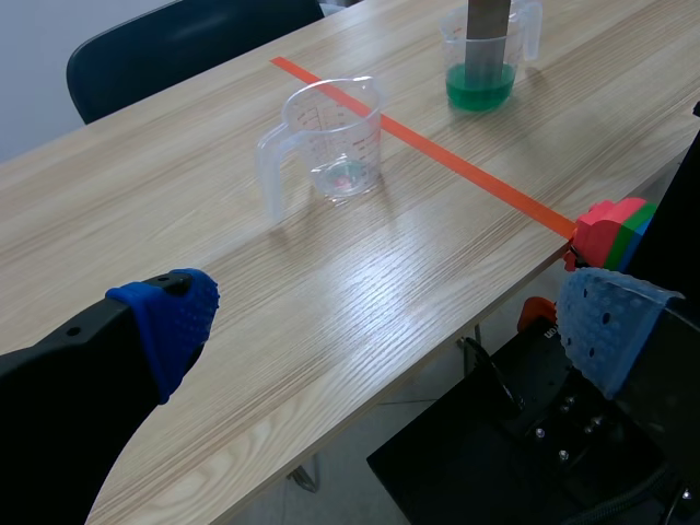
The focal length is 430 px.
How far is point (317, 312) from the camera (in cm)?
34.9
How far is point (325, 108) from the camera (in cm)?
42.8
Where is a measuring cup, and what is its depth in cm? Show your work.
Location: (334, 139)
Edges: (256, 166), (379, 123)
Size in pixels = √((379 − 256)² + (166 − 123)²) = 130 px
Actual size ≈ 11.6 cm
Depth = focal length × actual size / size in pixels = 430 × 11.6 / 130 = 38.4 cm
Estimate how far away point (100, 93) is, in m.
0.630
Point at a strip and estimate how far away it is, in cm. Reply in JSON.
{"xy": [536, 210], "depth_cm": 38.5}
